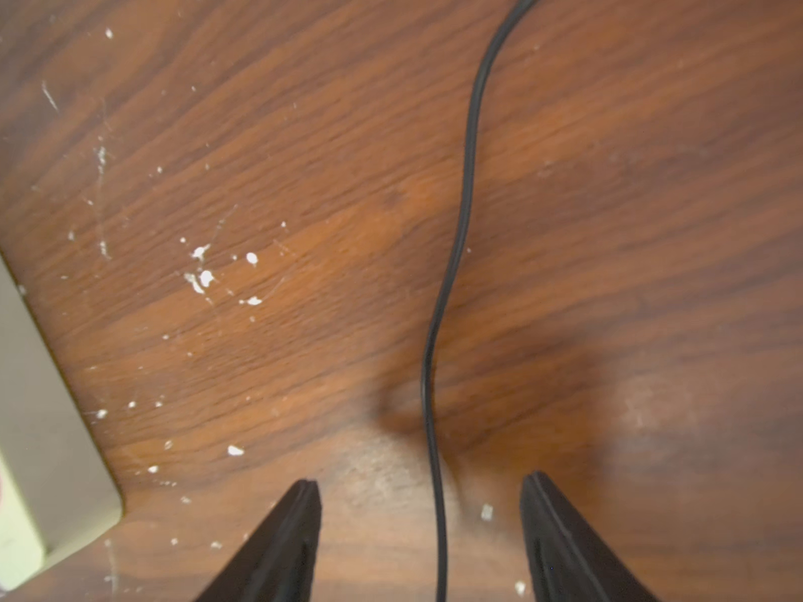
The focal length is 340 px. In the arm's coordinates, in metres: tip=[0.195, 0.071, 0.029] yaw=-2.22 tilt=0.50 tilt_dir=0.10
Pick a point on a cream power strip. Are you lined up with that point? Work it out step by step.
Cream power strip: at (19, 396)
Spot straight below the gripper: (426, 469)
Error right in the picture ≈ -0.187 m
Error up in the picture ≈ 0.004 m
Picture right, in the arm's axes = (cos(yaw), sin(yaw)) = (cos(-2.22), sin(-2.22)) = (-0.605, -0.797)
Picture up, in the arm's axes = (-sin(yaw), cos(yaw)) = (0.797, -0.605)
Move = error right × picture right + error up × picture up = -0.187 × (-0.605, -0.797) + 0.004 × (0.797, -0.605) = (0.116, 0.147) m
New position = tip + move = (0.195, 0.071) + (0.116, 0.147) = (0.311, 0.218) m
Length of the move = √(0.116² + 0.147²) = 0.187 m
Lined up (within 0.02 m)? 0.187 ≥ 0.02, so no
